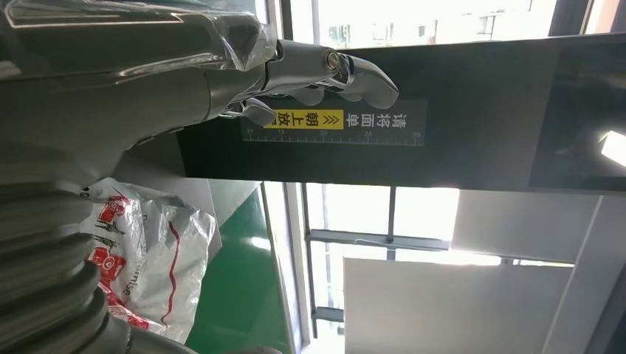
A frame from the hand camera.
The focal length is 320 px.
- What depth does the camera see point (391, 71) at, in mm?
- 303mm
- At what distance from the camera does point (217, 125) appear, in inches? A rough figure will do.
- 15in
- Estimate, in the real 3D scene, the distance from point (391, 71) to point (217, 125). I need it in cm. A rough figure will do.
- 20cm
